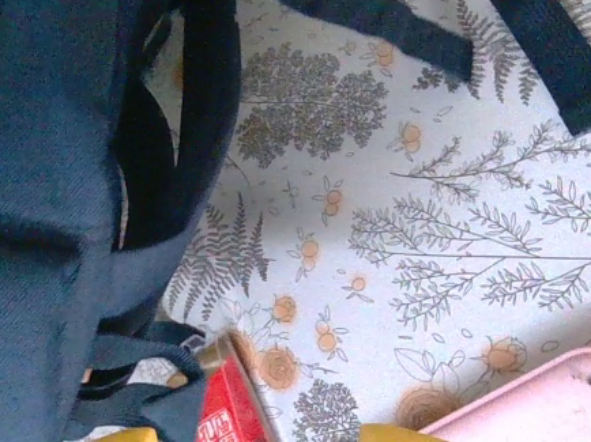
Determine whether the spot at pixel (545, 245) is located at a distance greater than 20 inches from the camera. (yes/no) No
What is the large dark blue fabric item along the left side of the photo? It looks like a bag, probably a backpack, with straps.
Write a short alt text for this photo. A dark bag with straps lies on a white surface printed with plants and orange flowers, near a red item and a pink object.
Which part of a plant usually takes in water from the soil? The roots usually take in water from the soil.
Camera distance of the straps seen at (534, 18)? 11.5 inches
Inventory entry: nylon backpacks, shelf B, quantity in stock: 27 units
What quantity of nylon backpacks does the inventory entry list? 27 units
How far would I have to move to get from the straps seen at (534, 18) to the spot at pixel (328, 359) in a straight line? 8.7 inches
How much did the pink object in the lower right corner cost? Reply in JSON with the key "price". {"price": "can't tell from the photo"}
